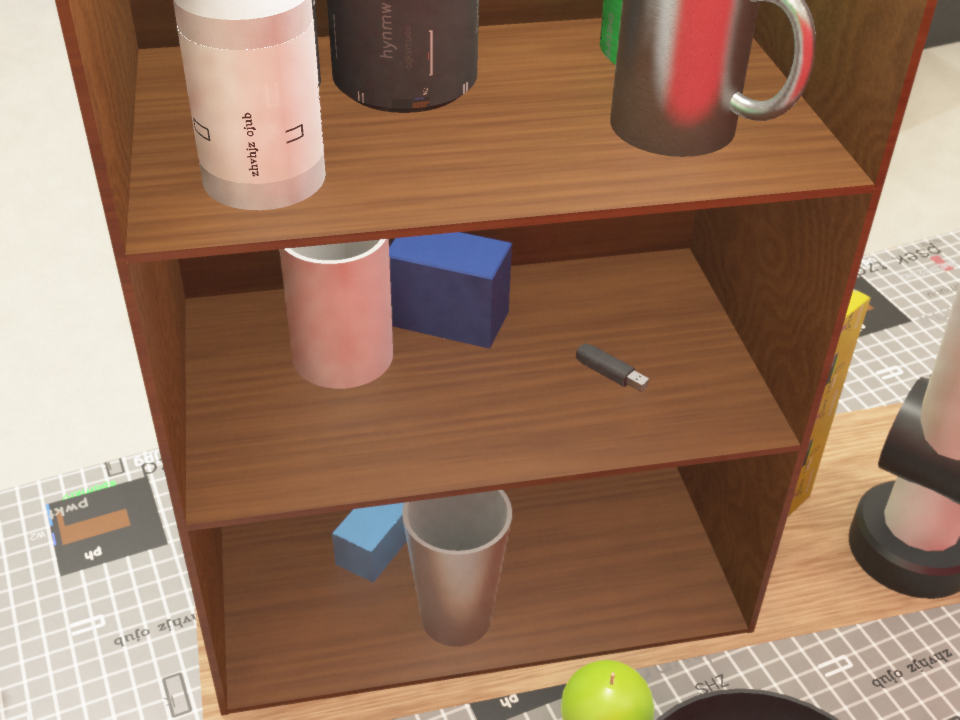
Which is the more distant of the mug located at column 696, row 72 and the plug located at column 611, row 367?
the plug

I want to know how far the block located at column 450, row 286 is from the mug located at column 696, row 72. No need to be exact.
24 cm

Order the cup located at column 457, row 575 and the point at column 588, row 503 by distance to the camera: which is closest?
the cup located at column 457, row 575

Tell me how far into the scene the block located at column 450, row 286 sits, measured from the camera. No need to be exact.
75 cm

